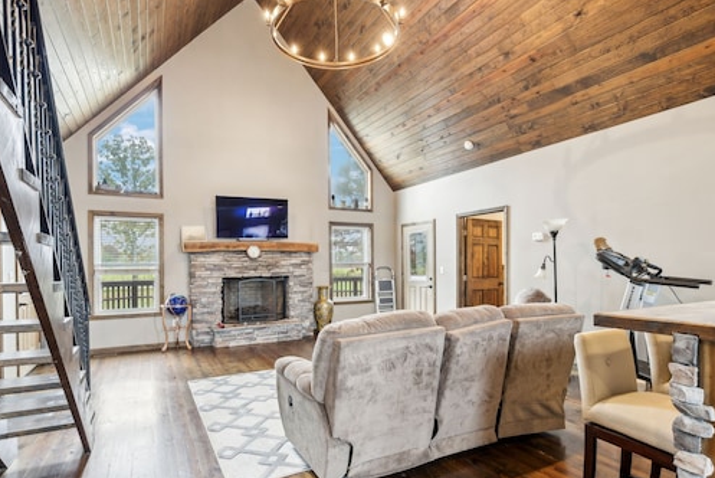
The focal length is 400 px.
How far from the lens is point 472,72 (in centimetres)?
513

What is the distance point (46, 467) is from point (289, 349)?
364cm

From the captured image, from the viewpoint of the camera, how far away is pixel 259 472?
8.13 ft

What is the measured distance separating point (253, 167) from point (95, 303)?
323cm

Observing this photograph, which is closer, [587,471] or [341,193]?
[587,471]

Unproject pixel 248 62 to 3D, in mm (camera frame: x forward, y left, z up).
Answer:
(7098, 1876, 3007)

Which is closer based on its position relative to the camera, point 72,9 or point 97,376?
point 72,9

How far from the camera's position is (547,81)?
4621mm

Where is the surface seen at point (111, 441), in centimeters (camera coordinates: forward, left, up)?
(293, 184, -151)

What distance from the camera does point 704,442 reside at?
128 centimetres

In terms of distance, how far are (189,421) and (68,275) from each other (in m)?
1.54

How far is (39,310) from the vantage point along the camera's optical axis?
1881 millimetres

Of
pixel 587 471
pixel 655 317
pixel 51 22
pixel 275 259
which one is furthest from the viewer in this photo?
pixel 275 259

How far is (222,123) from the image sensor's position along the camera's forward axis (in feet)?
22.6

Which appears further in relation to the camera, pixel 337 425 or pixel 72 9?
pixel 72 9

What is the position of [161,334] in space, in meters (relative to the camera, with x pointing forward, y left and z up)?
(6.22, 3.05, -1.51)

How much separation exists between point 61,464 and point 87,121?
4.96 m

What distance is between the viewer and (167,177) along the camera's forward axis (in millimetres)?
6422

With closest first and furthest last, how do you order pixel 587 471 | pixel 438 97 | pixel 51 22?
pixel 587 471 → pixel 51 22 → pixel 438 97

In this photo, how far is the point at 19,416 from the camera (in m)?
2.61

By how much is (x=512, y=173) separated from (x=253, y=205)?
4.18 m

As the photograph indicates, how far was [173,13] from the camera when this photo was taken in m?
5.06

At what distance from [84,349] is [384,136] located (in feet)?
18.3
